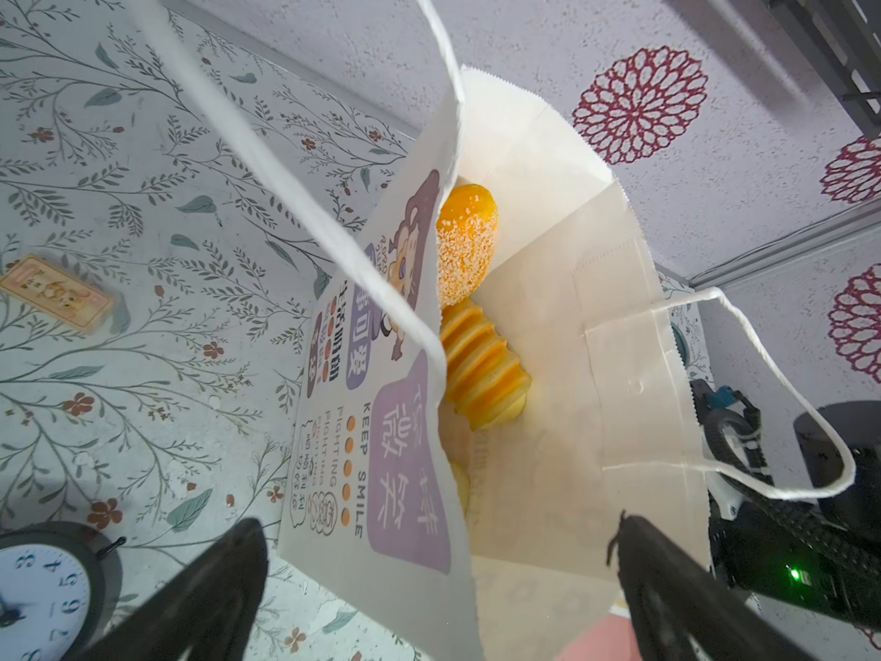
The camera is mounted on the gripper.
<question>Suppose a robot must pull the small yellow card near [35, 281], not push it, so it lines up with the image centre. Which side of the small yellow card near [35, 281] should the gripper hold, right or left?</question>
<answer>right</answer>
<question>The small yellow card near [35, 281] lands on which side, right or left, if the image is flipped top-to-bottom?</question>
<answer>left</answer>
